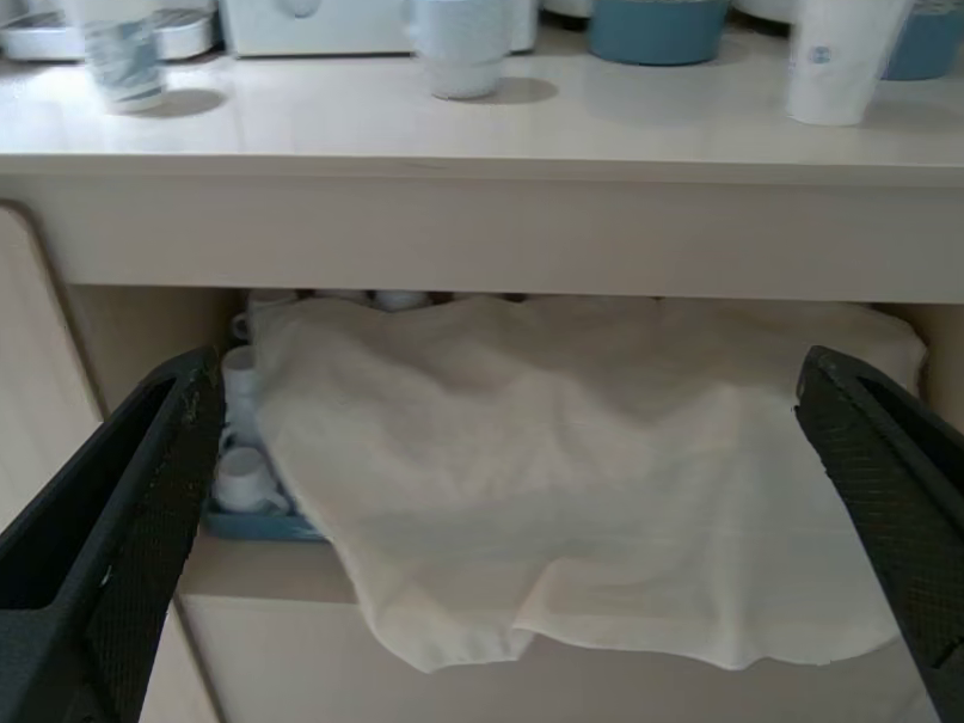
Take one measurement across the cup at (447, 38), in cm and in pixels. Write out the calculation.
True size ≈ 7.8 cm
Opposite edges: (410, 38), (511, 38)
Size in pixels = 511 - 410 = 101 px
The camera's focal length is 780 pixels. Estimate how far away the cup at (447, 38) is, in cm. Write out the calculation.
Depth = focal length · true size / size in pixels = 780 · 7.8 / 101 = 60.2 cm
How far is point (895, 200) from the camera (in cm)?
51.4
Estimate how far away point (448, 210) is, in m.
0.543
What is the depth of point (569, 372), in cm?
79.1
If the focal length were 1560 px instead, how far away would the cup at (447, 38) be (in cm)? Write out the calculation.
Depth = focal length · true size / size in pixels = 1560 · 7.8 / 101 = 120.5 cm
